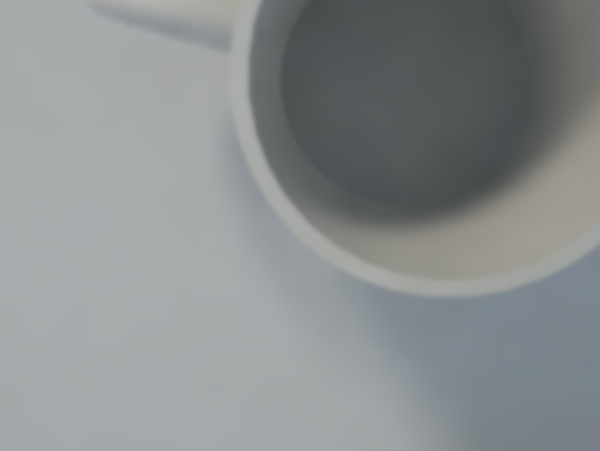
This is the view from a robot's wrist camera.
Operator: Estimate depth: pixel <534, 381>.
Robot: I'd say 21.1 centimetres.
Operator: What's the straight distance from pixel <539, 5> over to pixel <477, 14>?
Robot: I get 2.4 centimetres.
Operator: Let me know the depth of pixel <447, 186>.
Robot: Maybe 19.6 centimetres.
